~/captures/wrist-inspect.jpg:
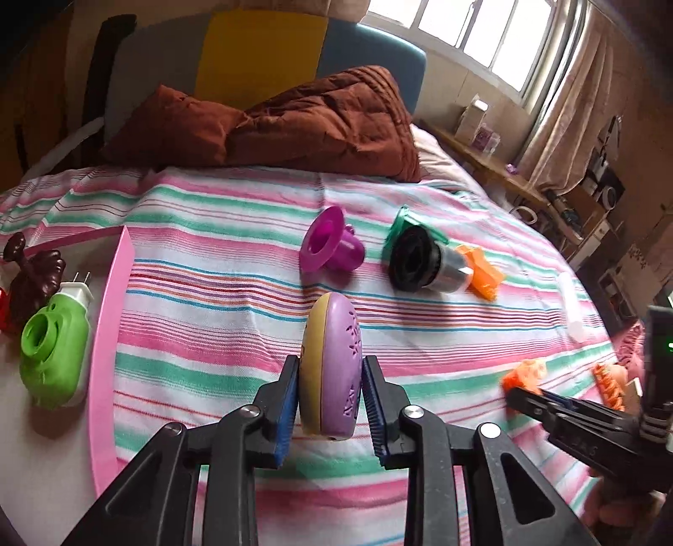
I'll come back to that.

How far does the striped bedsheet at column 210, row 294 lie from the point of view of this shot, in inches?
6.5
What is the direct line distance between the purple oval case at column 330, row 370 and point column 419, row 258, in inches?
5.6
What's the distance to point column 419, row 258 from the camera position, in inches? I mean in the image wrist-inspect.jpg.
7.9
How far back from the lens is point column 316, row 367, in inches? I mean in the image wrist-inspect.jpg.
3.6
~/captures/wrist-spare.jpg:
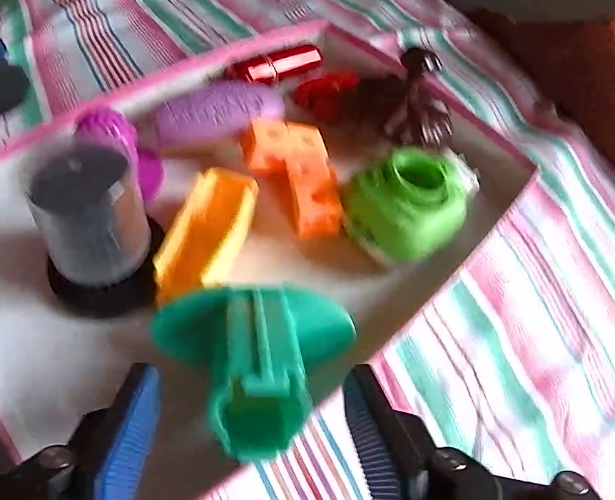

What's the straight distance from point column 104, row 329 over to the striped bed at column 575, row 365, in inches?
9.6
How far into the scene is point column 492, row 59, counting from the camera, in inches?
14.9
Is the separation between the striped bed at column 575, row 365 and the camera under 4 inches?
no
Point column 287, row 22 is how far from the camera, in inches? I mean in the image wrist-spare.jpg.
13.7
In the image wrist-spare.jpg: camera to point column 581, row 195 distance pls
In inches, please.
11.3
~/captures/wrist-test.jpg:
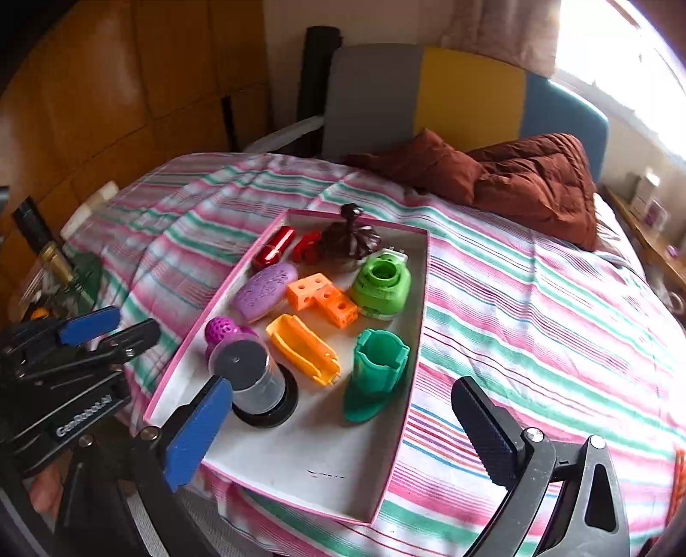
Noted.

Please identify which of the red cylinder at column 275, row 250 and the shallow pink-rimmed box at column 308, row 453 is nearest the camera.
shallow pink-rimmed box
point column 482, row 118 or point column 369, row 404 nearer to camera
point column 369, row 404
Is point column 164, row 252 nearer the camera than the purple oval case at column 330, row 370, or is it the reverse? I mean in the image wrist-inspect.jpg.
purple oval case at column 330, row 370
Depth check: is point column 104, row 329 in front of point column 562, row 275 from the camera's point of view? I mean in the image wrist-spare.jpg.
yes
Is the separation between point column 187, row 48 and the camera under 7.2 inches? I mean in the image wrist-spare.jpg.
no
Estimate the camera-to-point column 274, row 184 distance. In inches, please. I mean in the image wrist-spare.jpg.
8.9
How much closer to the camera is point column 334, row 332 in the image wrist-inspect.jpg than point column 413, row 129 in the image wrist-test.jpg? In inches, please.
27.1
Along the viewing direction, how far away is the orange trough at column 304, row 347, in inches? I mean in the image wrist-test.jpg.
8.2
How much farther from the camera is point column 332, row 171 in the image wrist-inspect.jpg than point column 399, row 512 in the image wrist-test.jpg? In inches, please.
7.2
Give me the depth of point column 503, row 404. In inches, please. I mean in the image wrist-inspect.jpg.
6.6
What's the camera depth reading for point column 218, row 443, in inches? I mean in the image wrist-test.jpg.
6.7
